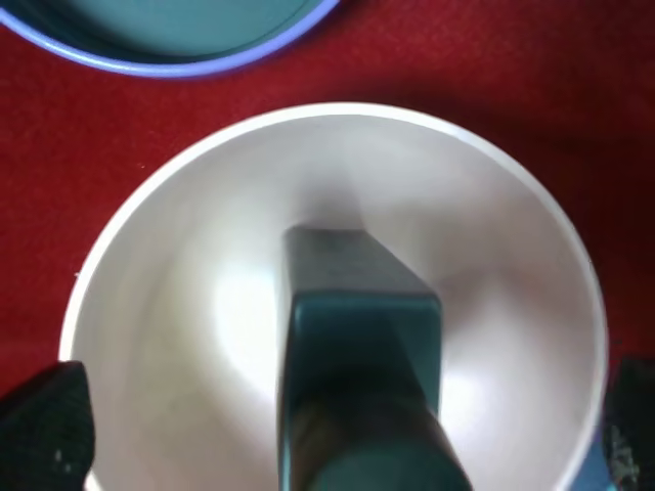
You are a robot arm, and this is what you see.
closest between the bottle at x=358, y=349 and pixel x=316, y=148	The bottle at x=358, y=349.
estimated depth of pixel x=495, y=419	221mm.
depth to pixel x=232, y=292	233mm.
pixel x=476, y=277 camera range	229mm.
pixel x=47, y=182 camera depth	223mm.
